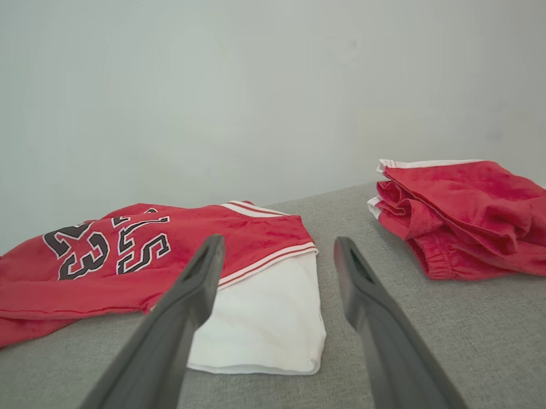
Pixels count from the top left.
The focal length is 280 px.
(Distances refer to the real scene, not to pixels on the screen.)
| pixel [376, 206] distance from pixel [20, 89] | 733 mm |
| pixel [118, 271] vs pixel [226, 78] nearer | pixel [118, 271] |
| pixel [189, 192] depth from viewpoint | 683 mm |
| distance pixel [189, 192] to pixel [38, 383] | 488 mm |
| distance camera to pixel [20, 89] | 592 mm |
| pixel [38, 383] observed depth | 231 mm |
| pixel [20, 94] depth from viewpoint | 595 mm |
